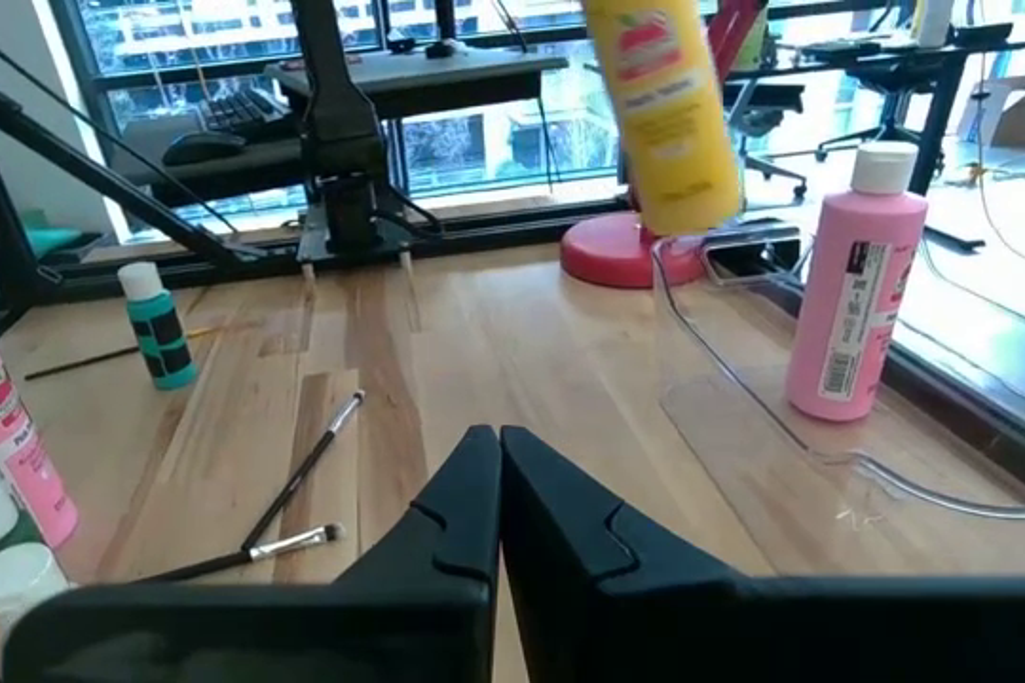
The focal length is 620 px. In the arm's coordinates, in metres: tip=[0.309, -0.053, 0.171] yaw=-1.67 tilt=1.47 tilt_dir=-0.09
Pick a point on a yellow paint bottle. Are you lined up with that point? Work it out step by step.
Yellow paint bottle: pixel (661, 105)
Going straight down, the gripper lands: below the image
Error right in the image ≈ 0.091 m
Error up in the image ≈ 0.214 m
Image right, in the arm's axes = (cos(yaw), sin(yaw)) = (cos(-1.67), sin(-1.67)) = (-0.099, -0.995)
Image up, in the arm's axes = (-sin(yaw), cos(yaw)) = (0.995, -0.099)
Move = error right × image right + error up × image up = 0.091 × (-0.099, -0.995) + 0.214 × (0.995, -0.099) = (0.204, -0.112) m
New position = tip + move = (0.309, -0.053) + (0.204, -0.112) = (0.513, -0.165) m
Distance to move = √(0.204² + (-0.112)²) = 0.233 m
Lined up (within 0.02 m)? 0.233 ≥ 0.02, so no
